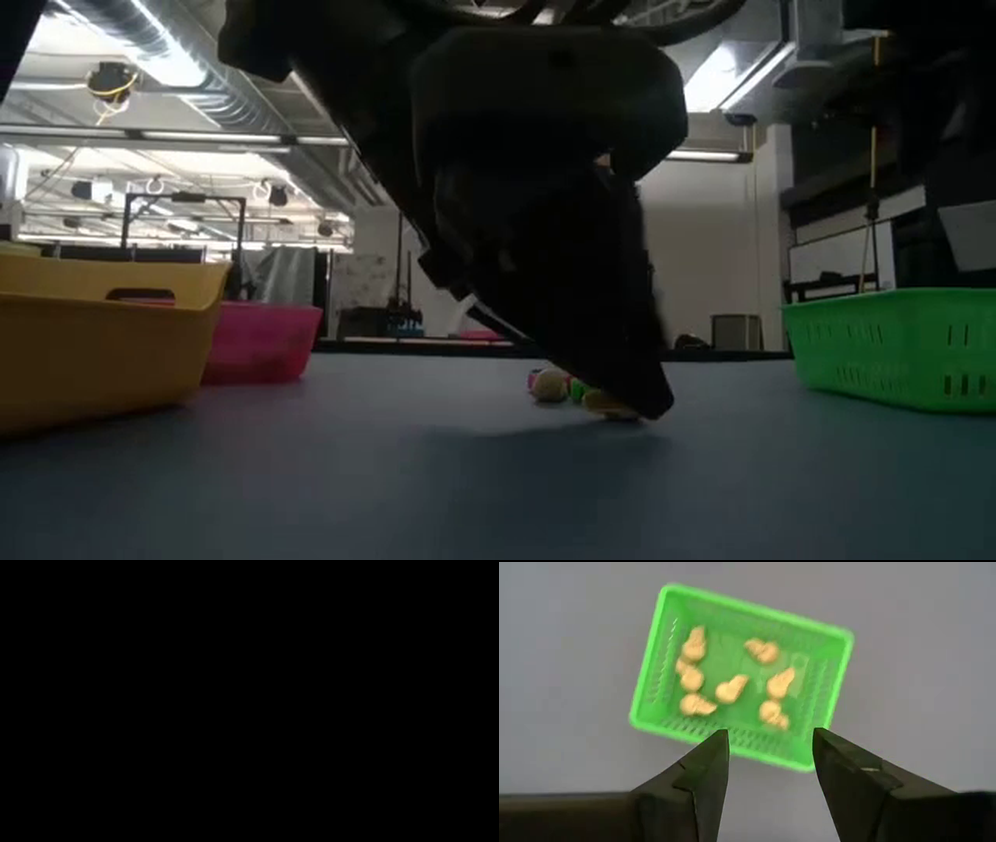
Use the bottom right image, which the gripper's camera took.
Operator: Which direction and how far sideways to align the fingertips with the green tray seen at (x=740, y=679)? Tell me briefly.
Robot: About 1.4 centimetres to the left, I think.
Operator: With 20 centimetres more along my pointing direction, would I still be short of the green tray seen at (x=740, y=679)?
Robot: no
